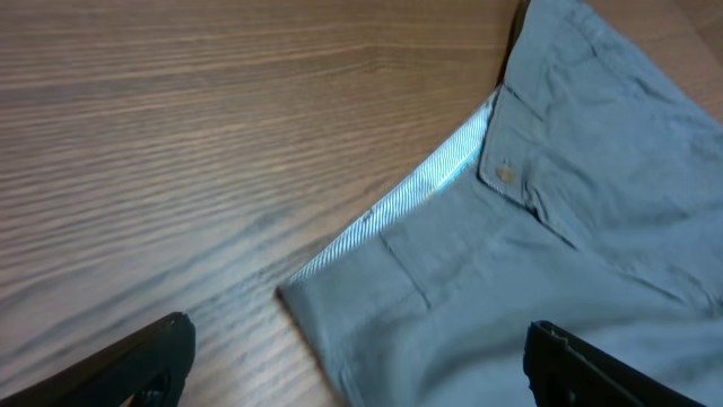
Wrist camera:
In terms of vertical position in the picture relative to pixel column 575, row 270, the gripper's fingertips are further down.
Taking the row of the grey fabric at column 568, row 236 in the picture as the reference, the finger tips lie below it.
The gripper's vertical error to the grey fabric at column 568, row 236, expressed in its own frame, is 7.8 cm down.
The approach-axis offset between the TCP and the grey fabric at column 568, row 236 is 17.7 cm.
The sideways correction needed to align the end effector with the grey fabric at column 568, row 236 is 16.3 cm right.
